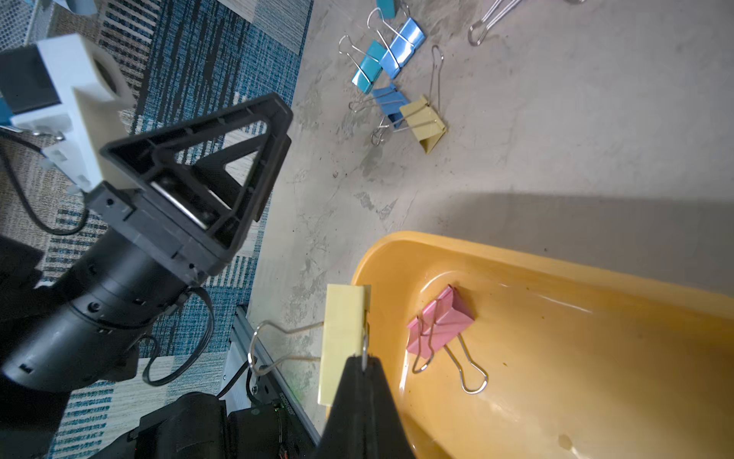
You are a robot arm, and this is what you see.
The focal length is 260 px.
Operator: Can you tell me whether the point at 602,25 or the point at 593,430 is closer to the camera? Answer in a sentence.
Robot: Comparing the point at 602,25 and the point at 593,430, the smaller distance from the camera belongs to the point at 593,430.
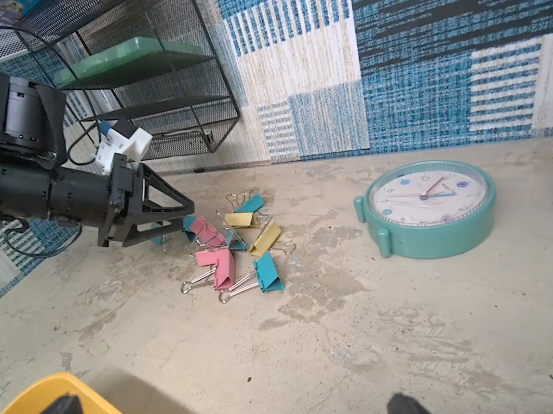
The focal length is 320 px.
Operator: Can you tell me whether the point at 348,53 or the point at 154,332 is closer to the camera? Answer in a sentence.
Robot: Comparing the point at 348,53 and the point at 154,332, the smaller distance from the camera belongs to the point at 154,332.
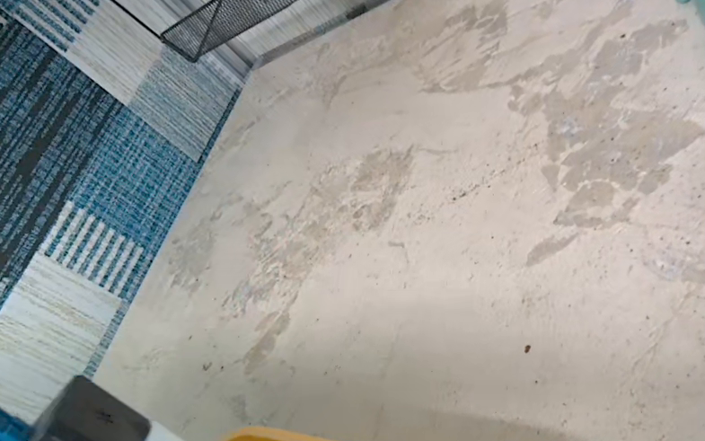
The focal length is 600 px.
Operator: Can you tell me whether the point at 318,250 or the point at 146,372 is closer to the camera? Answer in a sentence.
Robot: Comparing the point at 318,250 and the point at 146,372, the smaller distance from the camera belongs to the point at 318,250.
